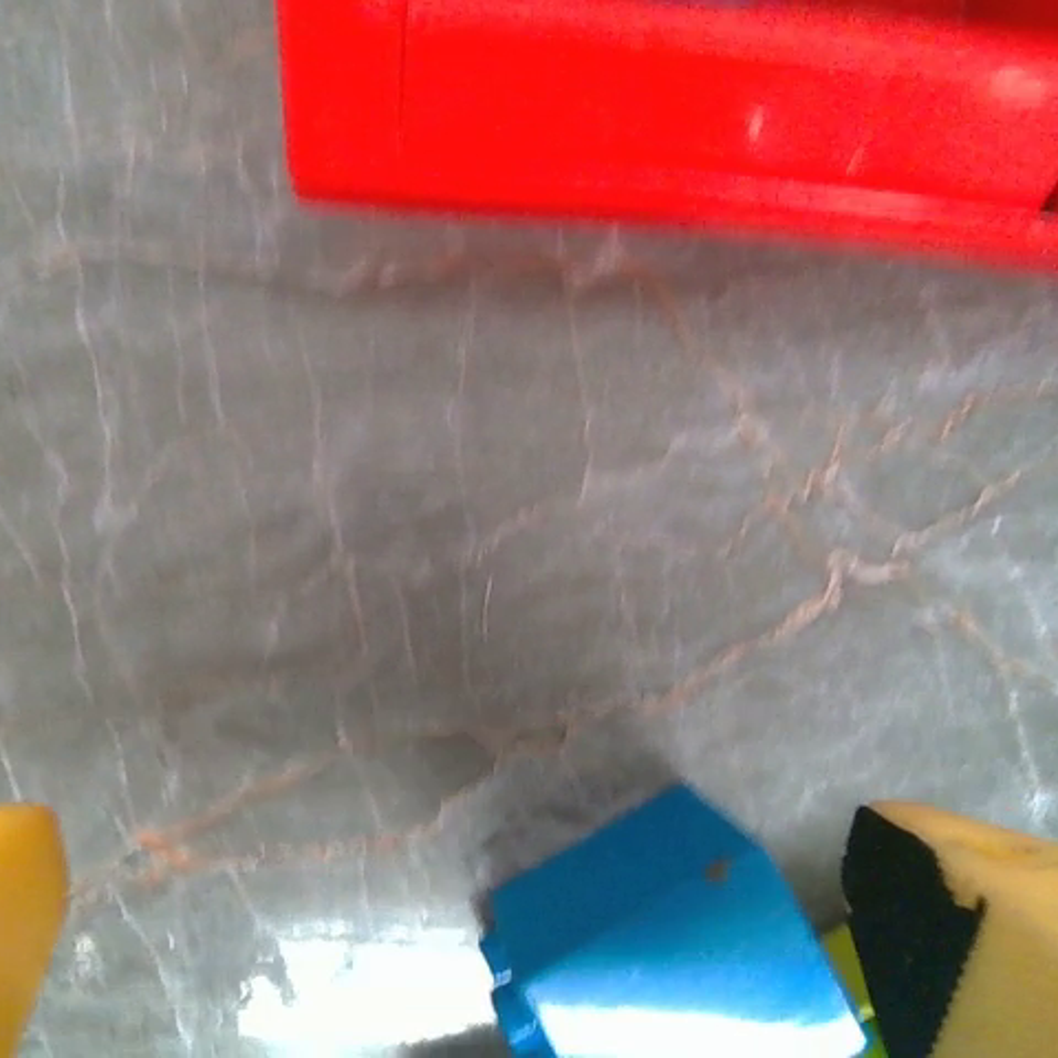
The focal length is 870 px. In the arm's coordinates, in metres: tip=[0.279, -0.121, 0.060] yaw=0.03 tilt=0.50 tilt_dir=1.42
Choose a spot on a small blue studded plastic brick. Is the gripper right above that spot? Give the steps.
Small blue studded plastic brick: pixel (657, 937)
Spot straight below the gripper: (415, 751)
Gap right in the picture ≈ 0.031 m
Gap up in the picture ≈ -0.022 m
Picture right, in the arm's axes = (cos(yaw), sin(yaw)) = (cos(0.03), sin(0.03)) = (1.000, 0.030)
Picture up, in the arm's axes = (-sin(yaw), cos(yaw)) = (-0.030, 1.000)
Move = gap right × picture right + gap up × picture up = 0.031 × (1.000, 0.030) + (-0.022) × (-0.030, 1.000) = (0.032, -0.021) m
Goal = tip + move = (0.279, -0.121) + (0.032, -0.021) = (0.311, -0.142) m
Length of the move = √(0.032² + (-0.021)²) = 0.038 m
Lined up (within 0.02 m)? 0.038 ≥ 0.02, so no
